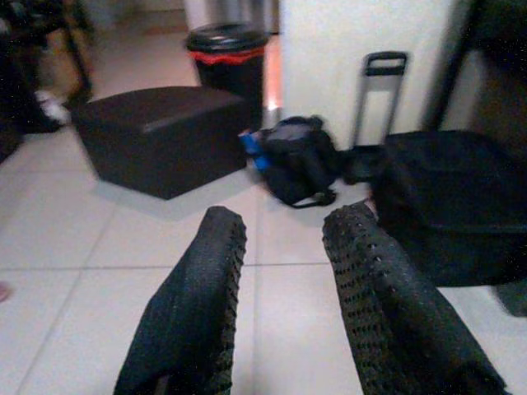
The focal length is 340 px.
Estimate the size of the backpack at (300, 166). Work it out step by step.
Physical size ≈ 33.0 cm
Endpoints: (297, 116), (304, 207)
Size in the image = sqrt((304 - 297)^2 + (207 - 116)^2) = 91 px
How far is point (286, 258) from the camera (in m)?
1.017
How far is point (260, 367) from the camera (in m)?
0.794
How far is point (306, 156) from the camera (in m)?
1.023
